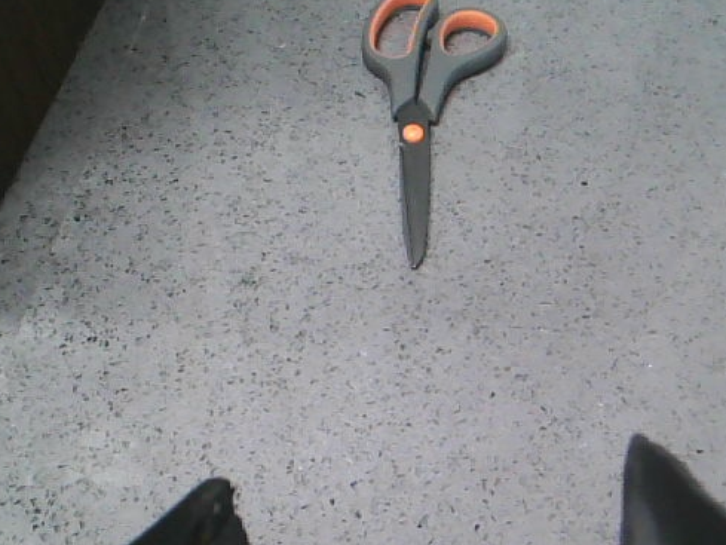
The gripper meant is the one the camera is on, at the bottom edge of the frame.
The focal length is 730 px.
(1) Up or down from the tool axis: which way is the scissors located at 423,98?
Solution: up
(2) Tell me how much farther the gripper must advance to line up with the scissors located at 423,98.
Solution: 294 mm
